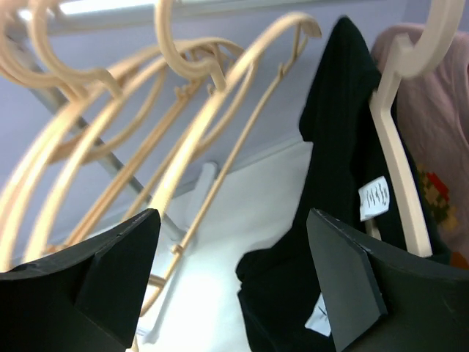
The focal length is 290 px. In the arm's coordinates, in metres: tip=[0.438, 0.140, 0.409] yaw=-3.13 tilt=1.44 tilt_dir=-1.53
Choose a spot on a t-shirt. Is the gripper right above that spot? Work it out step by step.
T-shirt: at (281, 290)
Spot straight below the gripper: (277, 304)
Offset right in the image ≈ 0.006 m
Offset up in the image ≈ 0.019 m
Image right, in the arm's axes = (cos(yaw), sin(yaw)) = (cos(-3.13), sin(-3.13)) = (-1.000, -0.012)
Image up, in the arm's axes = (-sin(yaw), cos(yaw)) = (0.012, -1.000)
Move = offset right × image right + offset up × image up = 0.006 × (-1.000, -0.012) + 0.019 × (0.012, -1.000) = (-0.006, -0.019) m
Target = tip + move = (0.438, 0.140) + (-0.006, -0.019) = (0.432, 0.121) m
Length of the move = √((-0.006)² + (-0.019)²) = 0.01992 m
Lined up (within 0.02 m)? 0.01992 < 0.02, so yes
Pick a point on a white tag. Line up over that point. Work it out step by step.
White tag: at (374, 193)
Spot straight below the gripper: (277, 304)
Offset right in the image ≈ 0.101 m
Offset up in the image ≈ 0.056 m
Image right, in the arm's axes = (cos(yaw), sin(yaw)) = (cos(-3.13), sin(-3.13)) = (-1.000, -0.012)
Image up, in the arm's axes = (-sin(yaw), cos(yaw)) = (0.012, -1.000)
Move = offset right × image right + offset up × image up = 0.101 × (-1.000, -0.012) + 0.056 × (0.012, -1.000) = (-0.100, -0.057) m
Target = tip + move = (0.438, 0.140) + (-0.100, -0.057) = (0.338, 0.083) m
Length of the move = √((-0.100)² + (-0.057)²) = 0.115 m
Lined up before moving (within 0.02 m)? 0.115 ≥ 0.02, so no
